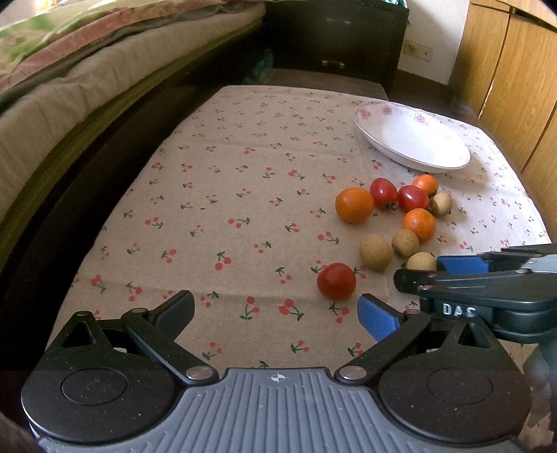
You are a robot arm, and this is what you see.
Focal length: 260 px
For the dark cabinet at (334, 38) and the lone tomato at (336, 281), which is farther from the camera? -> the dark cabinet
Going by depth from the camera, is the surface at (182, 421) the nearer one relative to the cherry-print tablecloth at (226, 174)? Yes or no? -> yes
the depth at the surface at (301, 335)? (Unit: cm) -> 17.7 cm
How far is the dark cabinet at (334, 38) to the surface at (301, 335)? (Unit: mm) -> 1110 mm
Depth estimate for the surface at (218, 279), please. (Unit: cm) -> 20.0 cm
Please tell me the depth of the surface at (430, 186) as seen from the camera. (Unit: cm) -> 25.1 cm
